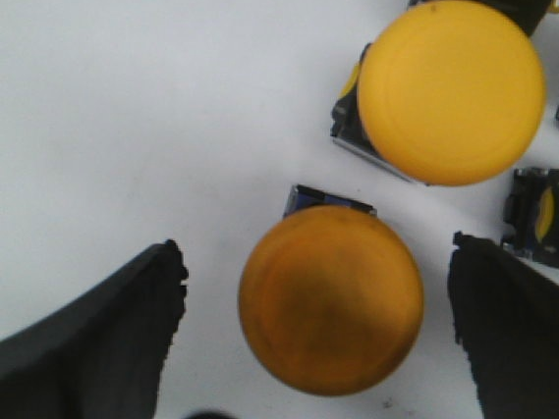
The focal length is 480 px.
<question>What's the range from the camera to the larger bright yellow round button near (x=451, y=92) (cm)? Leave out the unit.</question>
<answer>9.9</answer>
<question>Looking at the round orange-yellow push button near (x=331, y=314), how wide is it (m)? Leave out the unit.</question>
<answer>0.038</answer>
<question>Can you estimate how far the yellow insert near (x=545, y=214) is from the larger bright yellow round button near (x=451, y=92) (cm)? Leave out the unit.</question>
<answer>6.3</answer>
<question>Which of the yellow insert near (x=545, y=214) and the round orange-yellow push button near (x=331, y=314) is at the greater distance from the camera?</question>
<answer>yellow insert</answer>
